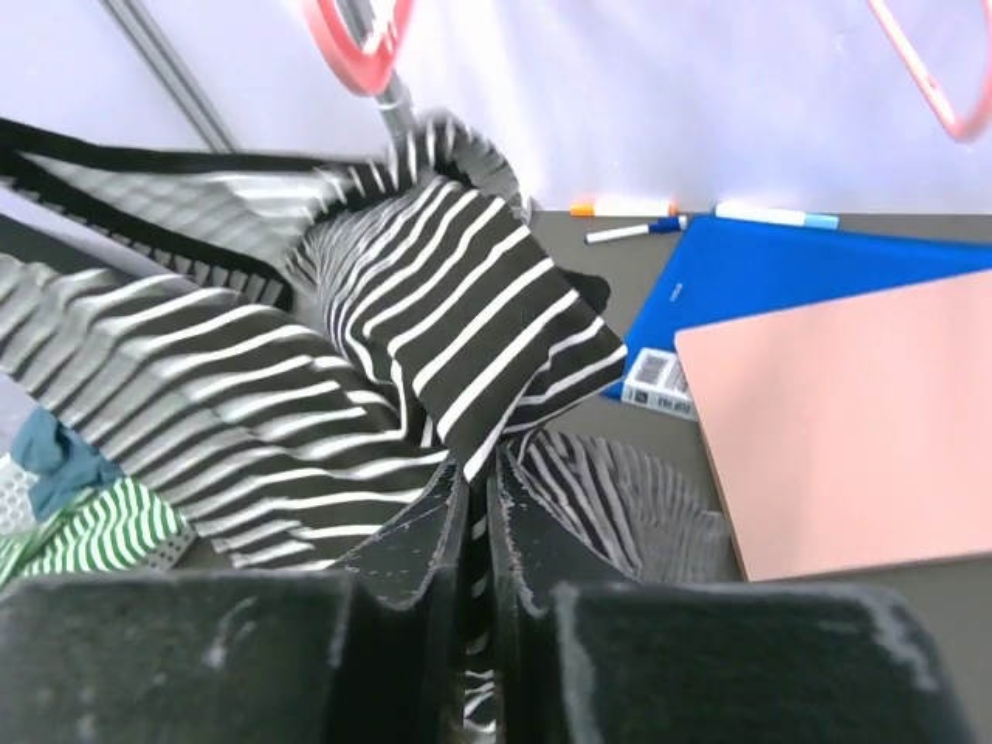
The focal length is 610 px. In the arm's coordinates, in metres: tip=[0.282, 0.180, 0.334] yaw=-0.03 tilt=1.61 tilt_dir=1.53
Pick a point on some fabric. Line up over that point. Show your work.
Fabric: pixel (450, 335)
Where the gripper would land: (480, 459)
Gap right in the image: about 0.000 m
Gap up in the image: about 0.018 m
Image right, in the arm's axes = (cos(yaw), sin(yaw)) = (cos(-0.03), sin(-0.03)) = (1.000, -0.030)
Image up, in the arm's axes = (-sin(yaw), cos(yaw)) = (0.030, 1.000)
Move = gap right * image right + gap up * image up = 0.000 * (1.000, -0.030) + 0.018 * (0.030, 1.000) = (0.001, 0.018) m
New position = tip + move = (0.282, 0.180) + (0.001, 0.018) = (0.283, 0.198) m
Distance to move = sqrt(0.001^2 + 0.018^2) = 0.018 m
Lined up before the move (within 0.02 m)? 0.018 < 0.02, so yes
